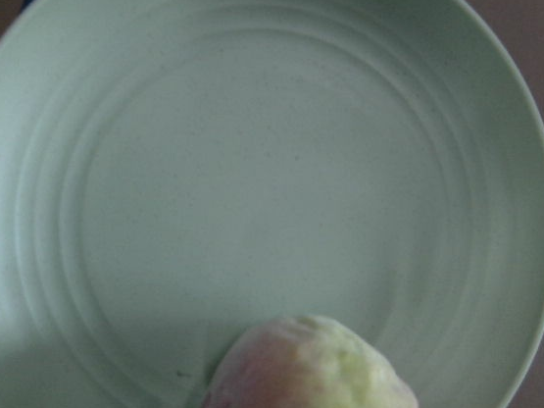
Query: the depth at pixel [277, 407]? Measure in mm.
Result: Depth: 135 millimeters.
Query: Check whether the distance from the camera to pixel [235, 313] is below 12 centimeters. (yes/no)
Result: no
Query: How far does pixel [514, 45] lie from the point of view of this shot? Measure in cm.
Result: Estimated at 20.3 centimeters.
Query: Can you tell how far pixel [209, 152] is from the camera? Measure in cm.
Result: Close to 18.7 centimeters.
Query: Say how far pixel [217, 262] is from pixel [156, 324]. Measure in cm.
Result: It's about 3.5 centimeters.
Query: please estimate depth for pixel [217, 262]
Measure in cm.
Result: I'd say 19.0 centimeters.
